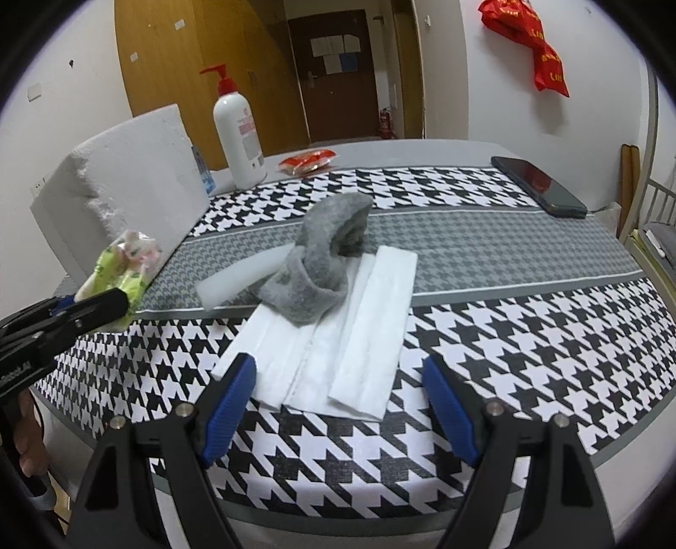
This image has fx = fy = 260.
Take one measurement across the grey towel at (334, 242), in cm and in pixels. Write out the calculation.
True size ≈ 9.0 cm
Edge pixels: (284, 316), (367, 195)
Size in the image = √((367 - 284)² + (316 - 195)²) = 147 px
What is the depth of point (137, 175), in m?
0.180
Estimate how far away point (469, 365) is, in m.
0.120
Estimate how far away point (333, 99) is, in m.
2.941
